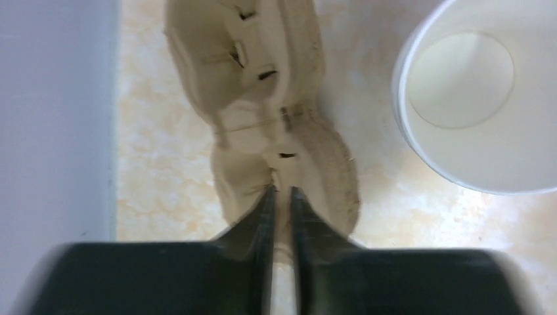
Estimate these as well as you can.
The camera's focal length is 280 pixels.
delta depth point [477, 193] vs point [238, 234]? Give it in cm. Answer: Roughly 15.4cm.
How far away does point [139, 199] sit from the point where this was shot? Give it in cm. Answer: Roughly 35.6cm from the viewpoint.
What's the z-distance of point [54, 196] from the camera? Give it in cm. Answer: About 34.9cm.
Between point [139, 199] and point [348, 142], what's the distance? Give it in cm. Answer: roughly 26.8cm
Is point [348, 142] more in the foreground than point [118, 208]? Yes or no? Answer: Yes.
